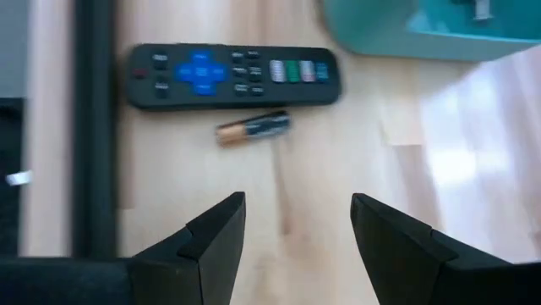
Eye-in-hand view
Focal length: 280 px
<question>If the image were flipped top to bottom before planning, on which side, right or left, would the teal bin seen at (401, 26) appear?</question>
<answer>Right</answer>
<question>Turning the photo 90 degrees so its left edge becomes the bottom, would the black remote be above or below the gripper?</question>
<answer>Below</answer>
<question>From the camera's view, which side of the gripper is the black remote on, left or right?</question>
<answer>Left</answer>
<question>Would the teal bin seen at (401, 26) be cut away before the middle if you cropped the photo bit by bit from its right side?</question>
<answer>Yes</answer>
